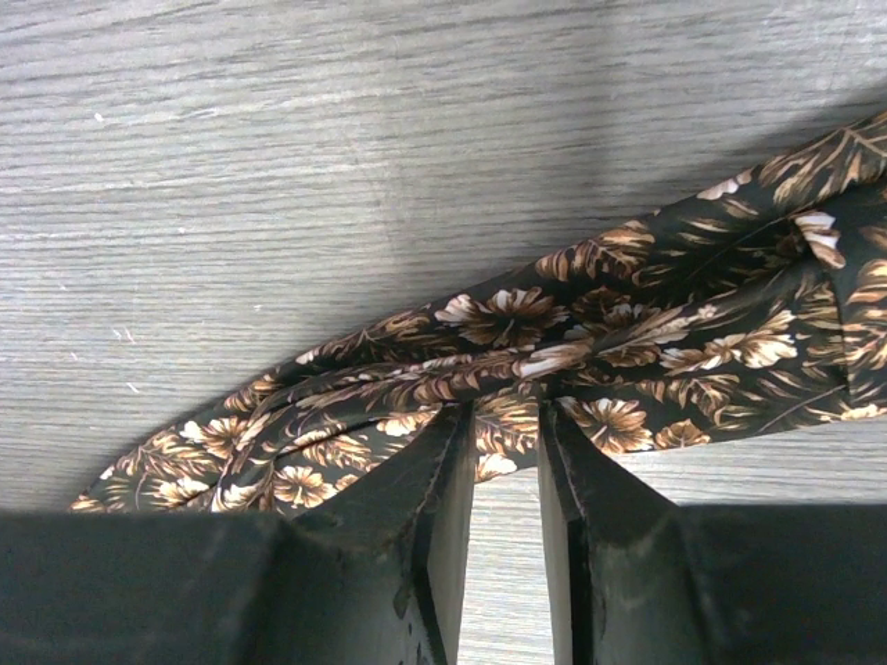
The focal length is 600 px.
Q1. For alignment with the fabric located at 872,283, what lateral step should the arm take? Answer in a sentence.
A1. Compared with the fingertips, the fabric located at 872,283 sits off to the side by 5.6 cm to the right.

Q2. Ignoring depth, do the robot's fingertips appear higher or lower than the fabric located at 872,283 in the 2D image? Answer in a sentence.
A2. In the 2D image, the robot's fingertips appear lower than the fabric located at 872,283.

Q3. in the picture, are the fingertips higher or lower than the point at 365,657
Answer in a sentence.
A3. The fingertips are higher in the picture.

